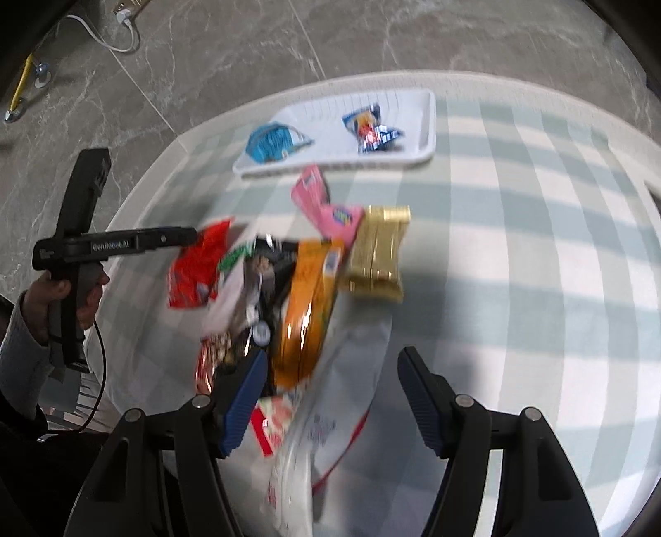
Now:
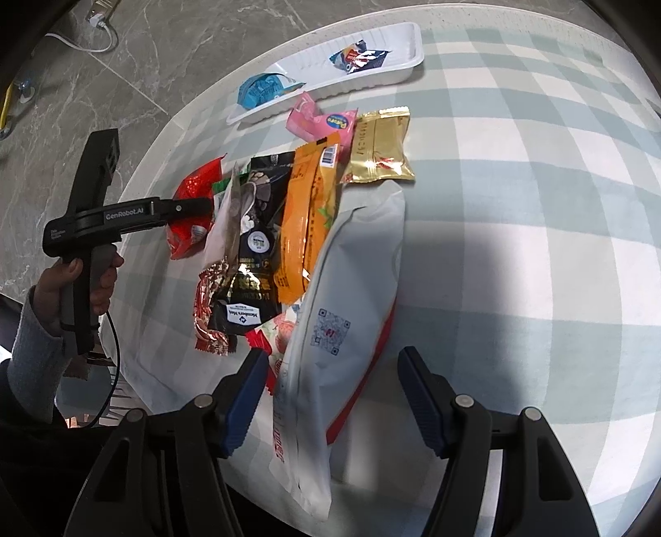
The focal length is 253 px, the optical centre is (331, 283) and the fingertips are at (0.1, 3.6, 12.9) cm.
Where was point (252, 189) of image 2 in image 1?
[258, 280]
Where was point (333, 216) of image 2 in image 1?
[328, 319]
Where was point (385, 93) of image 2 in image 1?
[391, 178]
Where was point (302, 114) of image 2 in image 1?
[309, 194]
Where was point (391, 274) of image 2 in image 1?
[372, 385]
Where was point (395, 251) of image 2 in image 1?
[377, 368]
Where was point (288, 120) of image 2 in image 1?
[293, 190]
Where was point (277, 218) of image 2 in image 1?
[278, 305]
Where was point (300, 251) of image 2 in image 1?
[298, 343]
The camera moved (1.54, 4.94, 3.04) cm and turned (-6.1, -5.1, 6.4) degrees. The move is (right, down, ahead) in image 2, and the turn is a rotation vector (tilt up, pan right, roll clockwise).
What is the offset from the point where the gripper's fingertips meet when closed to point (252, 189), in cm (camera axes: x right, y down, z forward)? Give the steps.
In image 1: (258, 280)
Lens distortion: too large to triangulate
Depth ≈ 16.7 cm
Right of the camera ≈ -5.7 cm
Down from the camera ≈ -6.8 cm
From the fingertips = (right, down, depth) - fingertips = (-5.7, -6.8, 16.7) - (0.1, 3.6, 12.9) = (-5.8, -10.4, 3.8) cm
If I closed now, would that point be between the fingertips? no
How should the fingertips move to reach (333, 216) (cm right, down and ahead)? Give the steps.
In image 1: (328, 319)
Lens distortion: small
With the camera's turn undone = (328, 319) rotated by (6.1, 5.1, -6.4) degrees = (353, 291)
Shift in y = 291 - 216 = 75 px
Pixels from centre = 291 - 283 = 8 px
Depth = (focal length × move down - pixels from centre × move ahead) / shift = (253 × 4.94 - 8 × 3.04) / 75 = (1249.82 - 24.32) / 75 = 1225.5 / 75 = 16.3 cm
Right of the camera ≈ 0.1 cm
Down from the camera ≈ -4.5 cm
From the fingertips = (right, down, depth) - fingertips = (0.1, -4.5, 16.3) - (0.1, 3.6, 12.9) = (0.0, -8.1, 3.4) cm
If I closed now, would that point be between the fingertips? no
